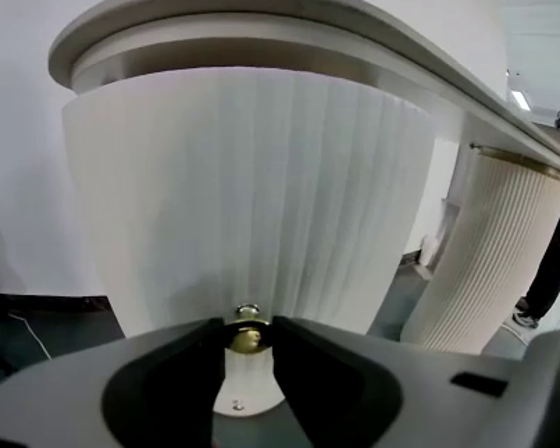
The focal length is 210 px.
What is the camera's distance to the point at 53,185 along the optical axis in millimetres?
408

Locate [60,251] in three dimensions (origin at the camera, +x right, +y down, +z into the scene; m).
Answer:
(-0.745, 0.100, 0.485)

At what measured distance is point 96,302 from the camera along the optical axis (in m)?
0.606

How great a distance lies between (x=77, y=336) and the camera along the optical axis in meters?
0.503

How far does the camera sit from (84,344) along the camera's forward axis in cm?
49.1

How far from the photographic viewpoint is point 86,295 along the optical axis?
58.5 cm

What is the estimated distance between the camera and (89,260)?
543mm

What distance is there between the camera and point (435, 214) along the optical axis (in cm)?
118.7

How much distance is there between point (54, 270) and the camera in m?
0.498
